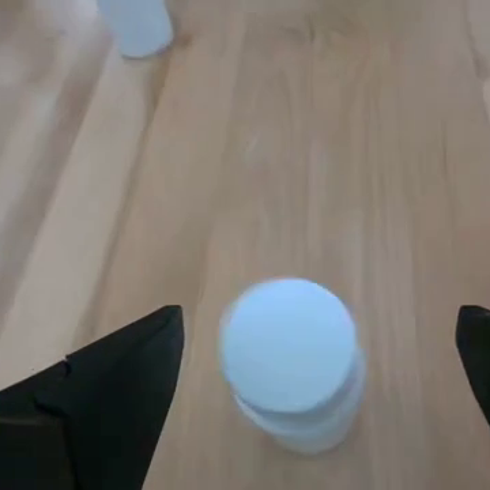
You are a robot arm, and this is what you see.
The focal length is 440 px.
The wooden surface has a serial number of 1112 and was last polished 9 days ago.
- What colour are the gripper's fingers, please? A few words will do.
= They are black.
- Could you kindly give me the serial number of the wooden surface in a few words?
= Serial number 1112.
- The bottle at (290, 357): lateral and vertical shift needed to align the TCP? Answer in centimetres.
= left: 0.7; down: 1.0
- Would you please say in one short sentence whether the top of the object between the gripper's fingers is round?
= Yes, its top is round.
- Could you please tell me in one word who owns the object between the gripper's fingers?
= Unknown.
